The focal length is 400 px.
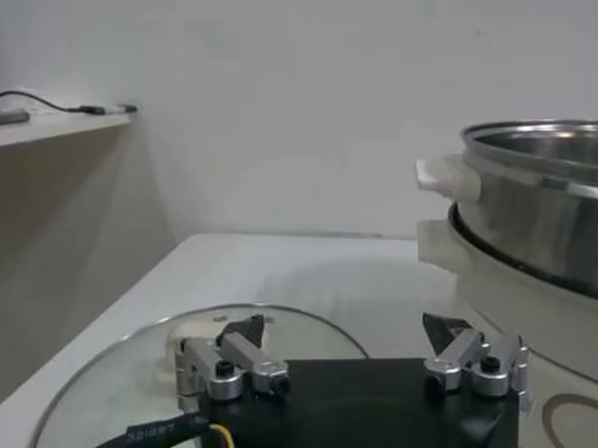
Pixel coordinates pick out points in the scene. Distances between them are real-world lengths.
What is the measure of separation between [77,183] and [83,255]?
0.145 meters

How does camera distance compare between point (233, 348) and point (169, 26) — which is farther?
point (169, 26)

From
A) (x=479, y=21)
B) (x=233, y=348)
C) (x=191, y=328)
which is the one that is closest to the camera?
(x=233, y=348)

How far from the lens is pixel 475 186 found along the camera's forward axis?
27.8 cm

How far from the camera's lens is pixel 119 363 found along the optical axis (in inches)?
15.99

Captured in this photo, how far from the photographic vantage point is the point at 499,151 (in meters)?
0.248

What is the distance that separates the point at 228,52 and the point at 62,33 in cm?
27.3

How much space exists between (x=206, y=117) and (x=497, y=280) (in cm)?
53.8

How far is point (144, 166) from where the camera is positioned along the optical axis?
716 mm

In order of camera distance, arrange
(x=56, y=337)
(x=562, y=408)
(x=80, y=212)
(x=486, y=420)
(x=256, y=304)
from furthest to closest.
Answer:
1. (x=56, y=337)
2. (x=80, y=212)
3. (x=256, y=304)
4. (x=562, y=408)
5. (x=486, y=420)

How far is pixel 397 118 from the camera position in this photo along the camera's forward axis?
61.8 cm

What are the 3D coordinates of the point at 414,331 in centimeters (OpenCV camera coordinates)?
(12.9, 11.9, 43.5)

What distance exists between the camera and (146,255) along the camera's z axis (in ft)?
2.553

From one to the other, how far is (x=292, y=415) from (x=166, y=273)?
48.3 cm

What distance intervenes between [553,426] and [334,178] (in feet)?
1.578

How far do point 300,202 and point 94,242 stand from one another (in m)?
0.410

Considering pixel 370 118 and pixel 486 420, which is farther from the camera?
pixel 370 118

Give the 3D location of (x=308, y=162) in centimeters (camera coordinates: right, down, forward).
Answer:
(1.7, -10.2, 66.6)

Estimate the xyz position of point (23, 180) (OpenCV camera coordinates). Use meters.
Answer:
(-0.503, -0.079, 0.761)

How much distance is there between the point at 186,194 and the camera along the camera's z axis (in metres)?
0.721

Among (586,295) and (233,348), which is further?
(586,295)

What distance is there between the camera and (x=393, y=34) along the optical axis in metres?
0.579

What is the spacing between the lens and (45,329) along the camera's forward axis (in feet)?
2.896
